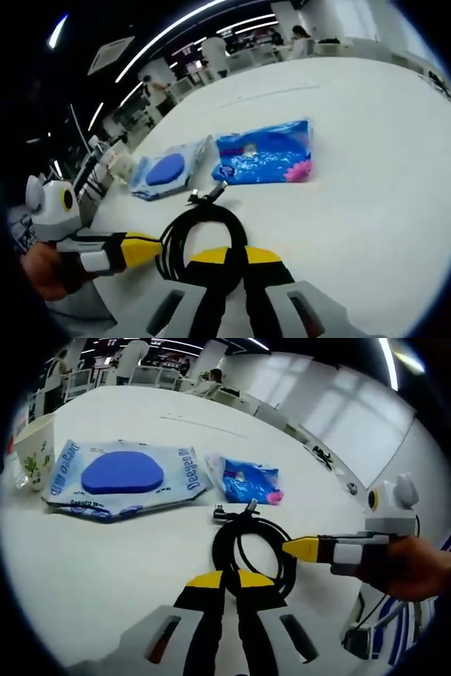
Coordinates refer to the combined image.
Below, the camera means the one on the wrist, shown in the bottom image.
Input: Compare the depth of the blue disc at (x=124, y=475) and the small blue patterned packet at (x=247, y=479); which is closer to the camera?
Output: The blue disc.
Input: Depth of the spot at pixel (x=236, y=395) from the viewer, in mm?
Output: Roughly 2743 mm.
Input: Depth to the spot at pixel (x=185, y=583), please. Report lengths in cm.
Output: Roughly 11.4 cm.
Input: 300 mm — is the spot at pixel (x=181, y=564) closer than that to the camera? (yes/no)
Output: Yes.
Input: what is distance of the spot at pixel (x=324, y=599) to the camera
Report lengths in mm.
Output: Roughly 163 mm.
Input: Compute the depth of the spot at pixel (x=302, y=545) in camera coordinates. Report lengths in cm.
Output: Roughly 14.3 cm.
